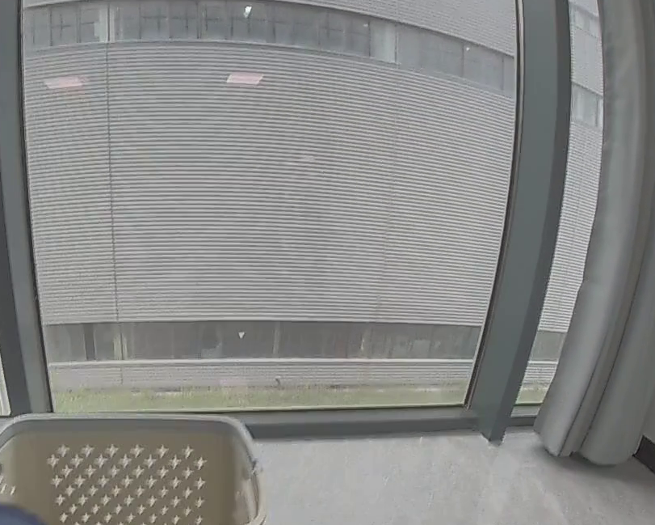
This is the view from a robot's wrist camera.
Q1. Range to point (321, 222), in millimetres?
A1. ~1238 millimetres

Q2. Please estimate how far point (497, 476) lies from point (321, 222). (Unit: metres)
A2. ~0.890 metres

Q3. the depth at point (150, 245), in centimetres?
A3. ~107.5 centimetres

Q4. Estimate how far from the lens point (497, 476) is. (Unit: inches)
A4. ~45.9 inches

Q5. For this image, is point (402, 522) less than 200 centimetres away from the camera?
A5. yes

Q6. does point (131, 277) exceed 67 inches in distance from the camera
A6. no

